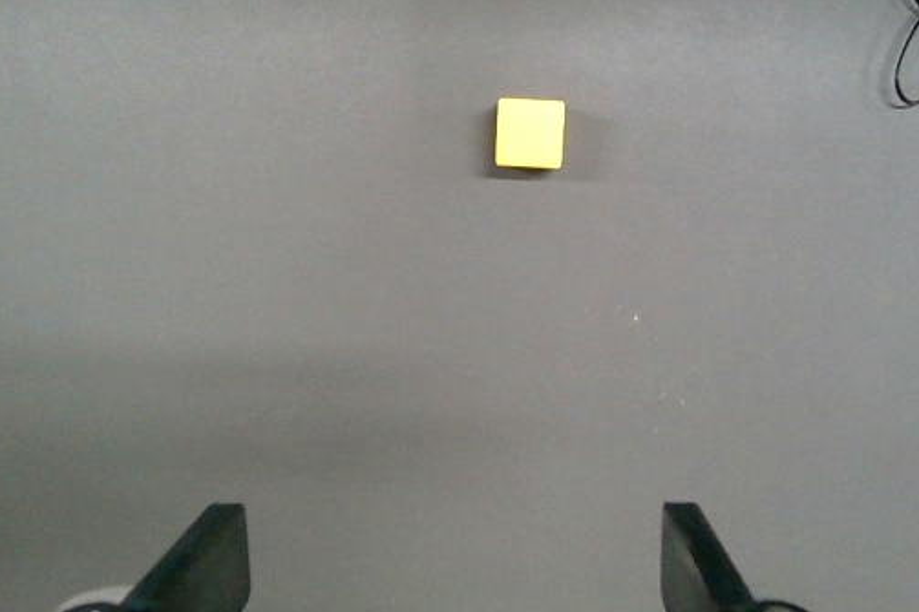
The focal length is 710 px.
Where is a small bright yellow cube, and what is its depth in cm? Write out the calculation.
Location: (528, 139)
Endpoints: (529, 99), (529, 167)
Apparent size = 167 - 99 = 68 px
Actual size ~ 5.0 cm
Depth = focal length * actual size / apparent size = 710 * 5.0 / 68 = 52.2 cm
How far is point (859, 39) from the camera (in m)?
0.558
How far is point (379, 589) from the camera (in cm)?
65.9
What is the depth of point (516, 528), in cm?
64.3
